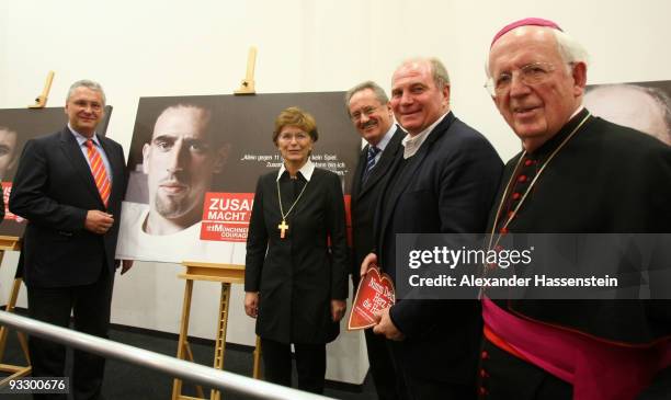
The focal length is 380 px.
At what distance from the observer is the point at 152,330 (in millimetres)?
3555

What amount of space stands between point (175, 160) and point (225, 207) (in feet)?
1.57

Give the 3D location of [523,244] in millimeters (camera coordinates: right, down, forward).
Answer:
(427, 102, 857)

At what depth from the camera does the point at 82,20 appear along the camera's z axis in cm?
376

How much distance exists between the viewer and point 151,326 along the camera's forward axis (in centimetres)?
356

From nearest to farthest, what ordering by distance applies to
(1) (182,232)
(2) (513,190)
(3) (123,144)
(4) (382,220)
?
(2) (513,190) → (4) (382,220) → (1) (182,232) → (3) (123,144)

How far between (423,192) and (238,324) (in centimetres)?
257

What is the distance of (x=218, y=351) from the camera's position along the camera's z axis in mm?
2035

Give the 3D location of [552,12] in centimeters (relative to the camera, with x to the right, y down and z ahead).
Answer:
(137, -118, 238)

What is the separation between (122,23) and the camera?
142 inches

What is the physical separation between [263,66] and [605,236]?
293cm

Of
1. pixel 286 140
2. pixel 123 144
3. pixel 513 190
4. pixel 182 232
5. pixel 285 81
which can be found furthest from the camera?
pixel 123 144

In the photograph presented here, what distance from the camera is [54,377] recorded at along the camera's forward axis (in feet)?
6.90

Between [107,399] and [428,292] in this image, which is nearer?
[428,292]

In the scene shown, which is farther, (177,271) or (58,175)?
(177,271)

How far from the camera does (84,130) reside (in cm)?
225

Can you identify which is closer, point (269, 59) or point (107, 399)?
point (107, 399)

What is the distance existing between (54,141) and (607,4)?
339 centimetres

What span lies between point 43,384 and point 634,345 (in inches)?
101

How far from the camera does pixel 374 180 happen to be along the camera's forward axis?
1666 mm

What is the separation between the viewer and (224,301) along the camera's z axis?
207cm

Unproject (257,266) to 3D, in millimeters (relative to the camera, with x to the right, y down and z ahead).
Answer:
(-404, 344, 1945)

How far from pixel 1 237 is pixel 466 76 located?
3.35 m
